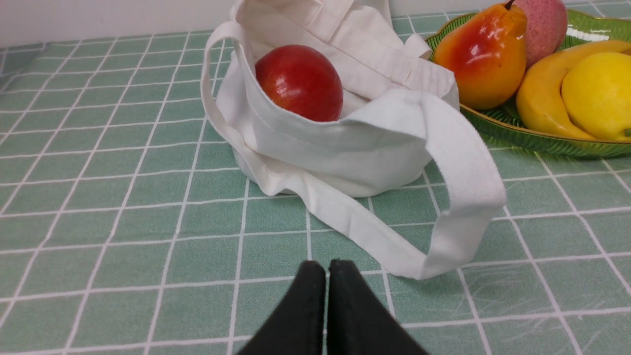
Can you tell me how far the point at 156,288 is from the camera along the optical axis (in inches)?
11.27

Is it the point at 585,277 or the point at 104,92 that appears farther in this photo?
the point at 104,92

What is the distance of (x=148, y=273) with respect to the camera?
0.295 meters

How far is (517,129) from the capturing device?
0.344 m

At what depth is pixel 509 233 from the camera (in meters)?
0.307

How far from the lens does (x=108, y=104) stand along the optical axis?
45.2 centimetres

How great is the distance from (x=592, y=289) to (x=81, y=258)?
33.1 centimetres

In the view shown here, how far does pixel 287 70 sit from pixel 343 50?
11.3 cm

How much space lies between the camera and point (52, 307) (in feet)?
0.915

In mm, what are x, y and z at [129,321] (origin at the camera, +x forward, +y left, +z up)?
(271, 113, -84)

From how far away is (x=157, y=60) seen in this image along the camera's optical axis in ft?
1.706

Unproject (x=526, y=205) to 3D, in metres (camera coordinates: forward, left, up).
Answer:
(0.325, -0.152, -0.017)

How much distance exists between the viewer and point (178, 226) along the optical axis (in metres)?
0.324

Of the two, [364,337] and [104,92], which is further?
[104,92]

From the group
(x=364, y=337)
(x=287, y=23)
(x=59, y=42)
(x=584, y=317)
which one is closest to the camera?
(x=364, y=337)

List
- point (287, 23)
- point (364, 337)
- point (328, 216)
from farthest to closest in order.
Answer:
point (287, 23) > point (328, 216) > point (364, 337)

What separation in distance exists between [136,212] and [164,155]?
68 mm

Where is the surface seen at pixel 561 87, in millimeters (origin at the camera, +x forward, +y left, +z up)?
(368, -201, 79)

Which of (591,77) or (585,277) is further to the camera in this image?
(591,77)

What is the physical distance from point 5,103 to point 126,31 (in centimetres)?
17.7

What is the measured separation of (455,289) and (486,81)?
0.609 ft

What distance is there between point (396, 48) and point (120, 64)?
12.70 inches

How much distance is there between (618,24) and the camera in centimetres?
45.9
